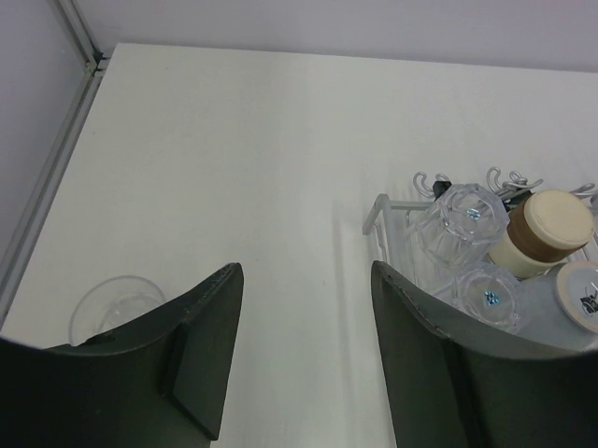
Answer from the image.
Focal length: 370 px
| depth of pixel (220, 42) | 0.634 metres. |
| which nearer pixel (499, 339) vs pixel (330, 361) | Pixel (499, 339). |
| pixel (237, 143) camera distance | 0.536 metres. |
| distance from camera to pixel (266, 247) | 0.456 metres. |
| pixel (339, 313) observed depth | 0.421 metres. |
| direct distance pixel (428, 377)–pixel (499, 339) | 0.017 metres. |
